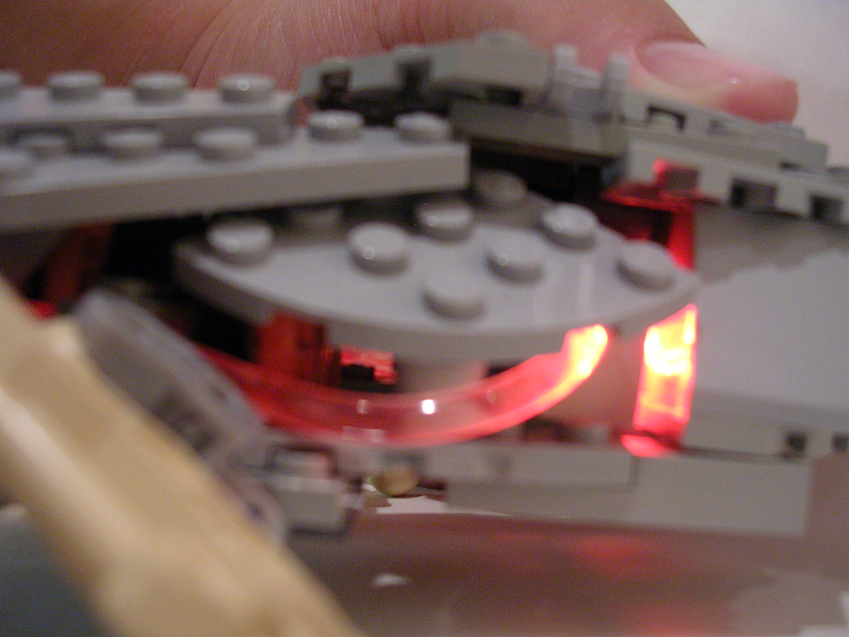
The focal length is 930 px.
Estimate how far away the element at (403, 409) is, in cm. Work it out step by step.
Edge pixels: (206, 358), (607, 335)
Real span ≈ 3.1 cm
Apparent span = √((607 - 206)² + (358 - 335)²) = 402 px
Depth = focal length × real span / apparent span = 930 × 3.1 / 402 = 7.2 cm
